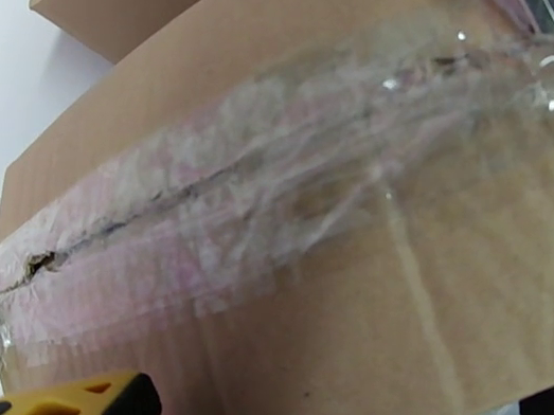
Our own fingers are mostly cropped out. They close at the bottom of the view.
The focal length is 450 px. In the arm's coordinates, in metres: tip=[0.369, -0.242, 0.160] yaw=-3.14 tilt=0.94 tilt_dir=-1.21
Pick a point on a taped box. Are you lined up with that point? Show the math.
Taped box: pixel (464, 195)
Going straight down, the gripper lands at: (354, 398)
Offset right in the image ≈ 0.029 m
Offset up in the image ≈ 0.037 m
Image right, in the arm's axes = (cos(yaw), sin(yaw)) = (cos(-3.14), sin(-3.14)) = (-1.000, -0.002)
Image up, in the arm's axes = (-sin(yaw), cos(yaw)) = (0.002, -1.000)
Move = offset right × image right + offset up × image up = 0.029 × (-1.000, -0.002) + 0.037 × (0.002, -1.000) = (-0.029, -0.037) m
Goal = tip + move = (0.369, -0.242) + (-0.029, -0.037) = (0.340, -0.279) m
Length of the move = √((-0.029)² + (-0.037)²) = 0.047 m
Lined up (within 0.02 m)? 0.047 ≥ 0.02, so no
